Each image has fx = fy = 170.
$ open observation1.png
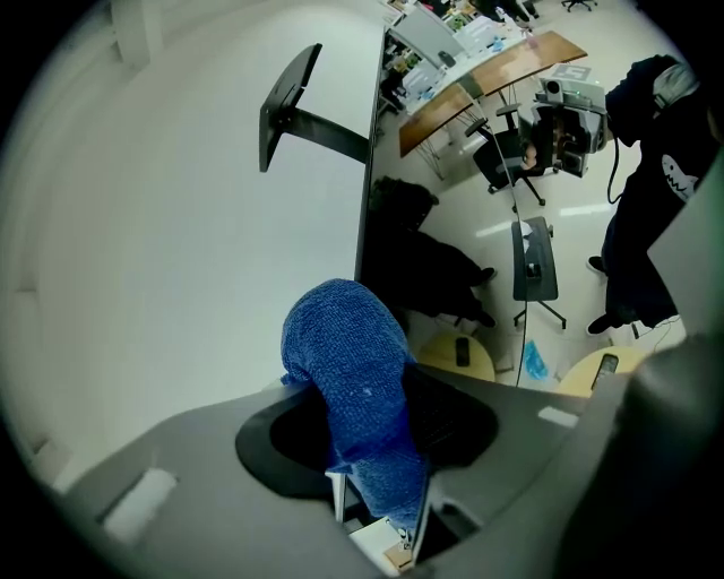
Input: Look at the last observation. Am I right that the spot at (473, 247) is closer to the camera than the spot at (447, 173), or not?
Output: Yep.
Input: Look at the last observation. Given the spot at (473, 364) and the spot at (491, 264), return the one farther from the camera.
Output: The spot at (491, 264).
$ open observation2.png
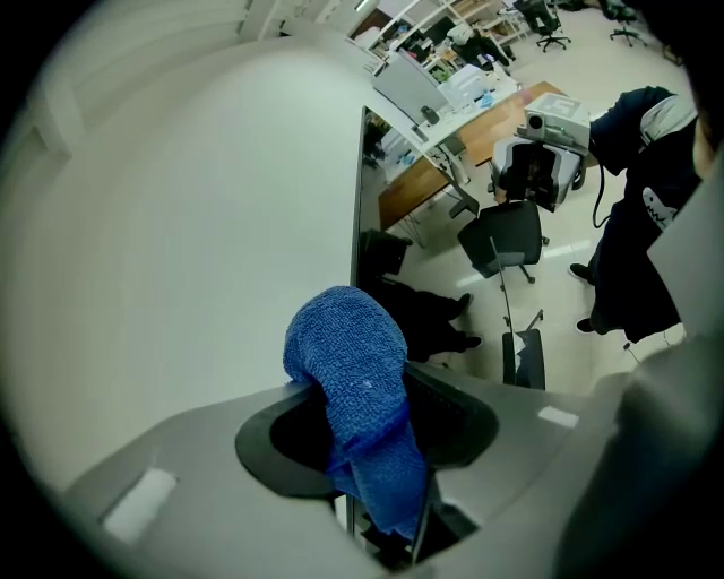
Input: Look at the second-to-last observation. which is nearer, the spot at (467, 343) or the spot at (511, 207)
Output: The spot at (467, 343).
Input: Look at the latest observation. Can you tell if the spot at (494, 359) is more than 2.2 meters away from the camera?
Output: Nope.
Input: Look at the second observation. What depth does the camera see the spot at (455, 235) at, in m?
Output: 1.75 meters.
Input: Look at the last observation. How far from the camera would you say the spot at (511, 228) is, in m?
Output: 0.89 meters.
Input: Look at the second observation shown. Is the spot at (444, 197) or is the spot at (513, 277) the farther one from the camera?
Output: The spot at (444, 197).
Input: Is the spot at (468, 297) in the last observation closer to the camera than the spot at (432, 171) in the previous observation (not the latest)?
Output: Yep.
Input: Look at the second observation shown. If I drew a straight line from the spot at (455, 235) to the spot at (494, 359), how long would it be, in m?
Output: 1.32 meters.
